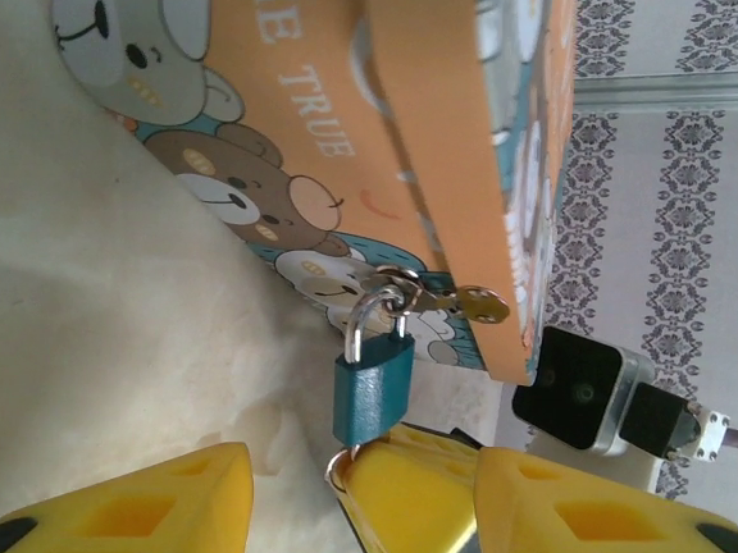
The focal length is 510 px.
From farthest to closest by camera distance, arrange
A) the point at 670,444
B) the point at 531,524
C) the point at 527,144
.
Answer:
the point at 670,444, the point at 527,144, the point at 531,524

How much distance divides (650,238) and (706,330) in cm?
14.3

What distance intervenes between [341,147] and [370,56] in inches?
0.85

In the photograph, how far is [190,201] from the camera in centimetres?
11.7

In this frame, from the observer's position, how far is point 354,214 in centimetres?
10.5

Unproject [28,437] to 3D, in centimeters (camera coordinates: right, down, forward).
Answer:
(-6.0, 2.8, 8.6)

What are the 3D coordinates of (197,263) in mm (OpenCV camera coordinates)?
(-42, -3, 122)

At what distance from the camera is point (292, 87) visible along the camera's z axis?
0.074 m

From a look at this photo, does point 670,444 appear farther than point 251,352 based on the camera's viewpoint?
Yes

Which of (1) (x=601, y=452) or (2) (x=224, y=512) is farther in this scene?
(1) (x=601, y=452)

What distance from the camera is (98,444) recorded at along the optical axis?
10.0 cm

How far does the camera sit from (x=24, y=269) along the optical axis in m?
0.083

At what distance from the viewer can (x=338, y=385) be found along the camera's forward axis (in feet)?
0.426

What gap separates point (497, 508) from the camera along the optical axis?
0.262 feet

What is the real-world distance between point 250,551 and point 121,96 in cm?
13.6

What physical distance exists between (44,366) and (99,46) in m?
0.056

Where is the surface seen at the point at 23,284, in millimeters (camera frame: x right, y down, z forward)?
(-58, 1, 83)

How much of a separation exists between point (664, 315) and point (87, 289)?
0.751m

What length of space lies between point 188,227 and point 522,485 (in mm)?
89

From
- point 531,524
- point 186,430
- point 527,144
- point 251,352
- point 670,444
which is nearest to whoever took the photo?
point 531,524

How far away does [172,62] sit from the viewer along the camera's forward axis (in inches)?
3.03

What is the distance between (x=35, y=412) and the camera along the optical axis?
0.087m

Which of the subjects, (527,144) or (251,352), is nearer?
(527,144)
